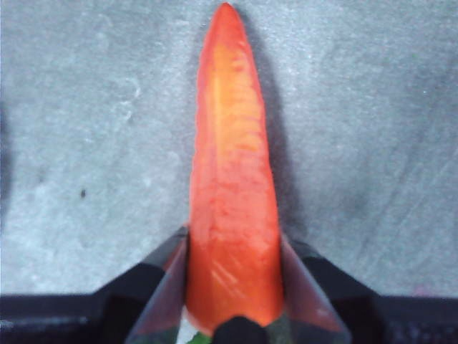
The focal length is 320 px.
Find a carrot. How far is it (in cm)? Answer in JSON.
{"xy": [234, 274], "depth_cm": 10.3}
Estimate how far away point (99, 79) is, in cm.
17.0
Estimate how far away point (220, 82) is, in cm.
12.9
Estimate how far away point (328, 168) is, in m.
0.148
